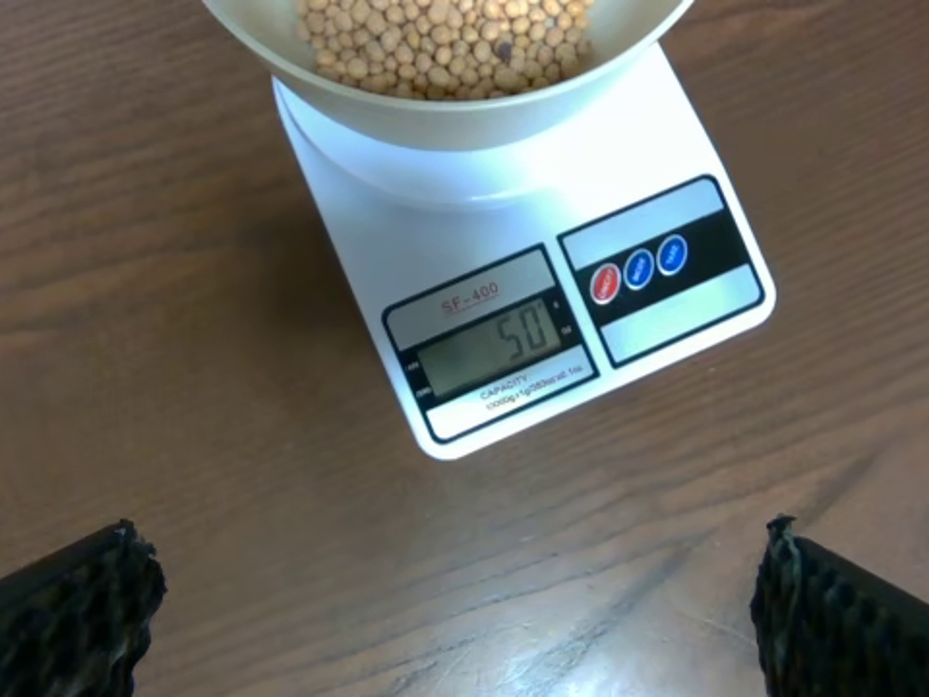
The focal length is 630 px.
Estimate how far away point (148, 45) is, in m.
0.27
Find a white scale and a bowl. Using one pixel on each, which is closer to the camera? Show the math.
White scale: at (554, 262), depth: about 24.2 cm
Bowl: at (403, 122), depth: about 17.2 cm
Compare the depths: 17.2 < 24.2
Closer to the camera: bowl
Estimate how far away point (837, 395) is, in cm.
25.6
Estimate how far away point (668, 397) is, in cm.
25.6
